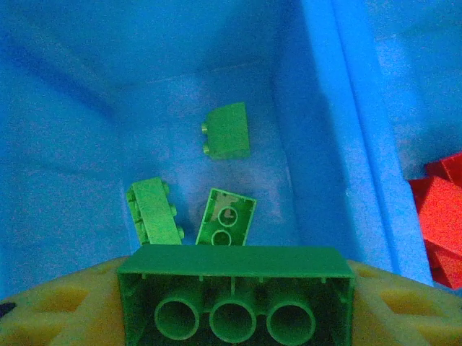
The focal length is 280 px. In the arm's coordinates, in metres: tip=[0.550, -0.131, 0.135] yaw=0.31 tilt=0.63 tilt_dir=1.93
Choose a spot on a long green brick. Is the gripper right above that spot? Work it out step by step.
Long green brick: at (234, 295)
Where the gripper would land: (234, 275)
Error right in the image ≈ 0.000 m
Error up in the image ≈ -0.002 m
Image right, in the arm's axes = (cos(yaw), sin(yaw)) = (cos(0.31), sin(0.31)) = (0.952, 0.305)
Image up, in the arm's axes = (-sin(yaw), cos(yaw)) = (-0.305, 0.952)
Move = error right × image right + error up × image up = 0.000 × (0.952, 0.305) + (-0.002) × (-0.305, 0.952) = (0.001, -0.002) m
Target = tip + move = (0.550, -0.131) + (0.001, -0.002) = (0.551, -0.133) m
Length of the move = √(0.001² + (-0.002)²) = 0.002 m
Lined up (within 0.02 m)? 0.002 < 0.02, so yes
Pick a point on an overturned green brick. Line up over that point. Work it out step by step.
Overturned green brick: at (225, 217)
Where the gripper would land: (234, 275)
Error right in the image ≈ -0.011 m
Error up in the image ≈ 0.019 m
Image right, in the arm's axes = (cos(yaw), sin(yaw)) = (cos(0.31), sin(0.31)) = (0.952, 0.305)
Image up, in the arm's axes = (-sin(yaw), cos(yaw)) = (-0.305, 0.952)
Move = error right × image right + error up × image up = -0.011 × (0.952, 0.305) + 0.019 × (-0.305, 0.952) = (-0.016, 0.015) m
Target = tip + move = (0.550, -0.131) + (-0.016, 0.015) = (0.534, -0.116) m
Length of the move = √((-0.016)² + 0.015²) = 0.022 m
Lined up already (within 0.02 m)? 0.022 ≥ 0.02, so no
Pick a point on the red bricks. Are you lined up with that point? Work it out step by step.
Red bricks: at (439, 216)
Where the gripper would land: (234, 275)
Error right in the image ≈ 0.101 m
Error up in the image ≈ 0.019 m
Image right, in the arm's axes = (cos(yaw), sin(yaw)) = (cos(0.31), sin(0.31)) = (0.952, 0.305)
Image up, in the arm's axes = (-sin(yaw), cos(yaw)) = (-0.305, 0.952)
Move = error right × image right + error up × image up = 0.101 × (0.952, 0.305) + 0.019 × (-0.305, 0.952) = (0.090, 0.049) m
Target = tip + move = (0.550, -0.131) + (0.090, 0.049) = (0.640, -0.082) m
Length of the move = √(0.090² + 0.049²) = 0.102 m
Lined up (within 0.02 m)? 0.102 ≥ 0.02, so no
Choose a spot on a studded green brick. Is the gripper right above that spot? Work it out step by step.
Studded green brick: at (153, 210)
Where the gripper would land: (234, 275)
Error right in the image ≈ -0.055 m
Error up in the image ≈ 0.023 m
Image right, in the arm's axes = (cos(yaw), sin(yaw)) = (cos(0.31), sin(0.31)) = (0.952, 0.305)
Image up, in the arm's axes = (-sin(yaw), cos(yaw)) = (-0.305, 0.952)
Move = error right × image right + error up × image up = -0.055 × (0.952, 0.305) + 0.023 × (-0.305, 0.952) = (-0.059, 0.005) m
Target = tip + move = (0.550, -0.131) + (-0.059, 0.005) = (0.491, -0.126) m
Length of the move = √((-0.059)² + 0.005²) = 0.059 m
Lined up (within 0.02 m)? 0.059 ≥ 0.02, so no
